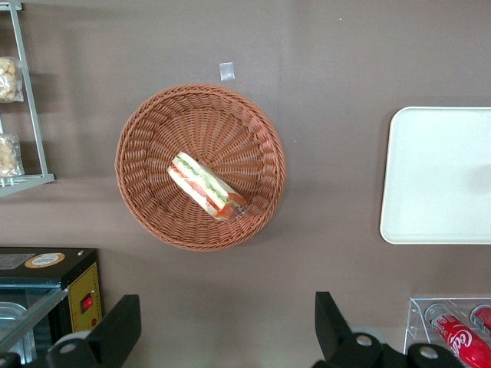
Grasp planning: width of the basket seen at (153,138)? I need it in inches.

Close to 11.6 inches.

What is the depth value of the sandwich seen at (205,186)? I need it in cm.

Looks like 47.5 centimeters.

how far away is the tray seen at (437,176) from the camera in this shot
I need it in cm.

About 56.3 centimeters from the camera.

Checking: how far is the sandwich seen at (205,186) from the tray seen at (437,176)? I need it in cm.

I get 43.8 centimeters.

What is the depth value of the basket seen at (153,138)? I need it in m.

About 0.545 meters.

